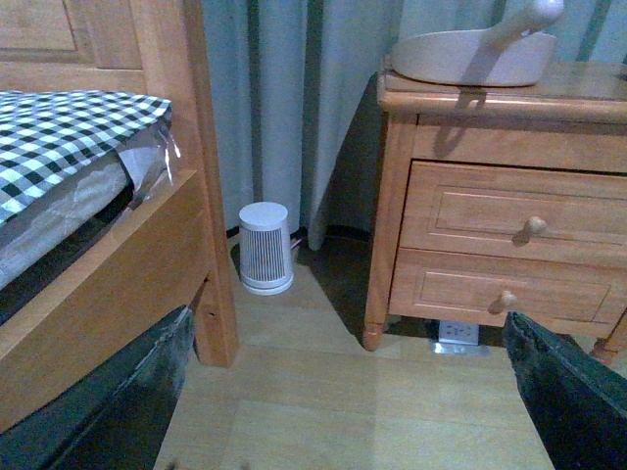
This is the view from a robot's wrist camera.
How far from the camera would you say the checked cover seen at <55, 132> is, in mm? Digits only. 330
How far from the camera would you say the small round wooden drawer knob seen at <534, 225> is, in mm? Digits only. 561
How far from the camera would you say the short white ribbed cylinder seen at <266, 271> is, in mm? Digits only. 902
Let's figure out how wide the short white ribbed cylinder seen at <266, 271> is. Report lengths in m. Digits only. 0.113
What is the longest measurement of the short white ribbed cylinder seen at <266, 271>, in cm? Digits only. 21.9
